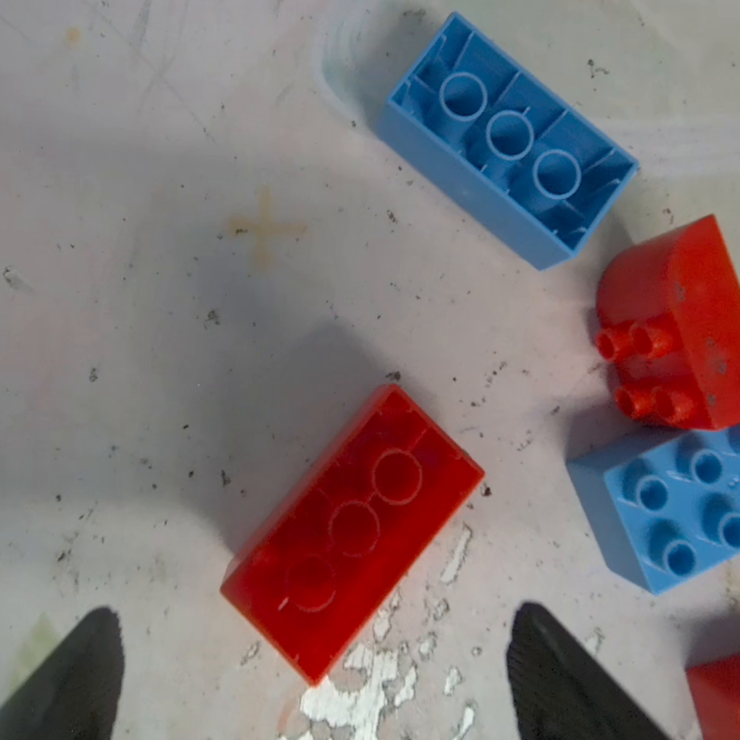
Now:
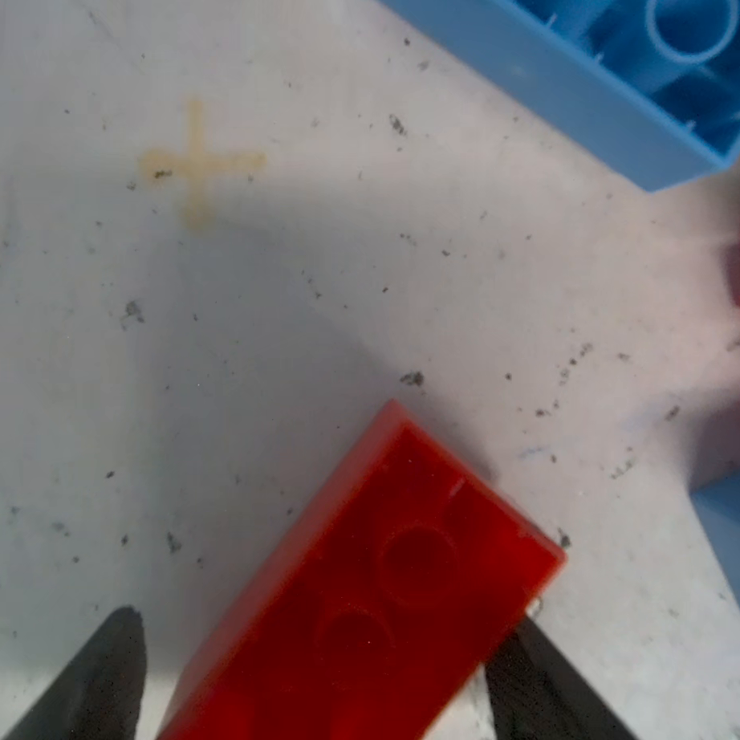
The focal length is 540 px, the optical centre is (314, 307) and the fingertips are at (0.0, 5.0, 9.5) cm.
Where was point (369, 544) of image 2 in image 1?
[367, 461]
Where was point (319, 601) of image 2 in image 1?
[333, 498]
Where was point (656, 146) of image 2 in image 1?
[539, 243]
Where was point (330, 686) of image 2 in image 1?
[338, 552]
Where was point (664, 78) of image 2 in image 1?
[544, 206]
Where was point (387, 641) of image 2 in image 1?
[375, 525]
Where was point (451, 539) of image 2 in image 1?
[417, 461]
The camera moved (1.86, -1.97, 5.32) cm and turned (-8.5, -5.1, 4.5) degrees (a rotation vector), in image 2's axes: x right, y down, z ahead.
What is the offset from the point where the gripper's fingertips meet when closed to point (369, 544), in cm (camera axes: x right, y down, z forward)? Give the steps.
Same point in image 1: (367, 461)
Lens distortion: small
Corrected for the turn = (367, 461) rotated by (8.5, 5.1, -4.5) degrees = (422, 372)
Parallax in y = 372 - 544 = -172 px
Pixels from centre = 372 - 307 = 65 px
Depth = (focal length * move down - pixels from centre * move ahead) / parallax = (540 * (-1.97) - 65 * 5.32) / (-172) = (-1063.8 - 345.8) / (-172) = -1409.6 / (-172) = 8.2 cm
Right of the camera ≈ 0.8 cm
Down from the camera ≈ 3.4 cm
Offset = (right, down, depth) - fingertips = (0.8, 3.4, 8.2) - (0.0, 5.0, 9.5) = (0.8, -1.6, -1.3) cm
Would closing now pinch that exact spot? no
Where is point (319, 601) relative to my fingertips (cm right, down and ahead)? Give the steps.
Same point in image 1: (333, 498)
Lens distortion: small
Corrected for the turn = (333, 498) rotated by (8.5, 5.1, -4.5) degrees = (391, 409)
Parallax in y = 409 - 601 = -192 px
Pixels from centre = 409 - 307 = 102 px
Depth = (focal length * move down - pixels from centre * move ahead) / parallax = (540 * (-1.97) - 102 * 5.32) / (-192) = (-1063.8 - 542.64) / (-192) = -1606.44 / (-192) = 8.4 cm
Right of the camera ≈ 0.1 cm
Down from the camera ≈ 4.2 cm
Offset = (right, down, depth) - fingertips = (0.1, 4.2, 8.4) - (0.0, 5.0, 9.5) = (0.1, -0.8, -1.1) cm
Would closing now pinch that exact spot? maybe
